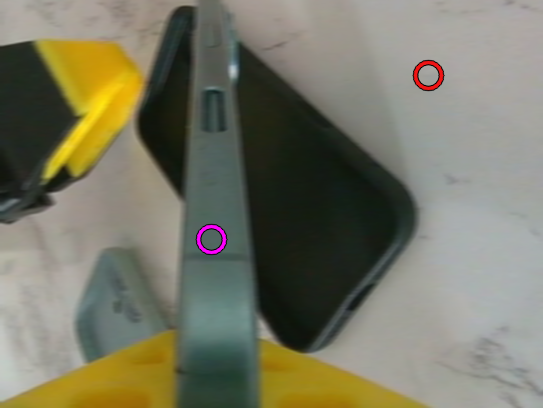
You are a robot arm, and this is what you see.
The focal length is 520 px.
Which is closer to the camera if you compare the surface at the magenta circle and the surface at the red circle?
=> the surface at the magenta circle
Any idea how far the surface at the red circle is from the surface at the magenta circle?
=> 11.5 centimeters
